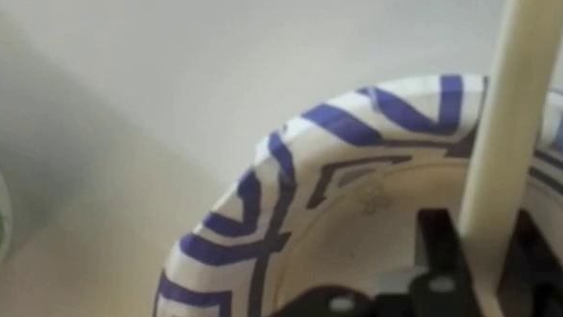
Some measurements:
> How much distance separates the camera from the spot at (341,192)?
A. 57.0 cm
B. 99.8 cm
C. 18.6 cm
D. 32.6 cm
C. 18.6 cm
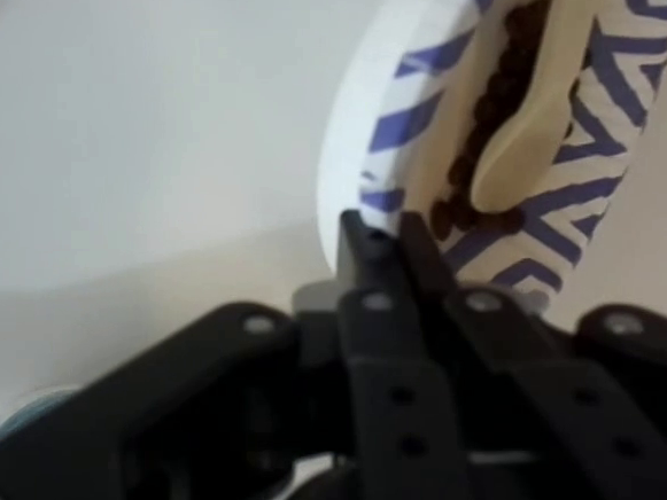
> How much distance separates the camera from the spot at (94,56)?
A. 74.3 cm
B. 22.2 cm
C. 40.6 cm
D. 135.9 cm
B. 22.2 cm
